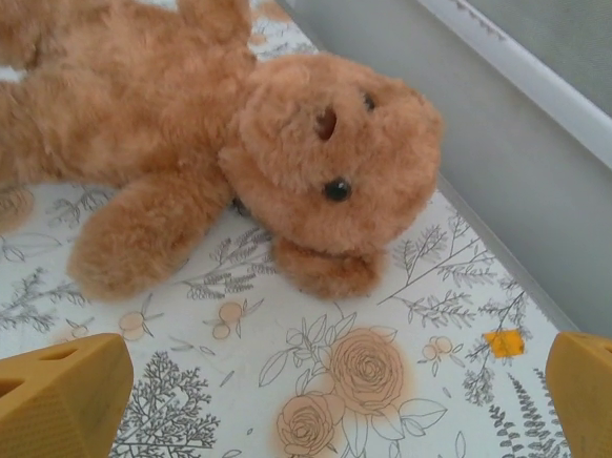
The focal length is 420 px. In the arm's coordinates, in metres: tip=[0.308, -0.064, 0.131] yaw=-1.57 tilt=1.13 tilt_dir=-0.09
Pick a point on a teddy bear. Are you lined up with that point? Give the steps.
Teddy bear: at (149, 101)
Spot straight below the gripper: (287, 439)
Gap right in the image ≈ -0.084 m
Gap up in the image ≈ 0.132 m
Image right, in the arm's axes = (cos(yaw), sin(yaw)) = (cos(-1.57), sin(-1.57)) = (0.001, -1.000)
Image up, in the arm's axes = (-sin(yaw), cos(yaw)) = (1.000, 0.001)
Move = gap right · image right + gap up · image up = -0.084 · (0.001, -1.000) + 0.132 · (1.000, 0.001) = (0.132, 0.084) m
New position = tip + move = (0.308, -0.064) + (0.132, 0.084) = (0.440, 0.020) m
Length of the move = √(0.132² + 0.084²) = 0.156 m
Lined up (within 0.02 m)? 0.156 ≥ 0.02, so no
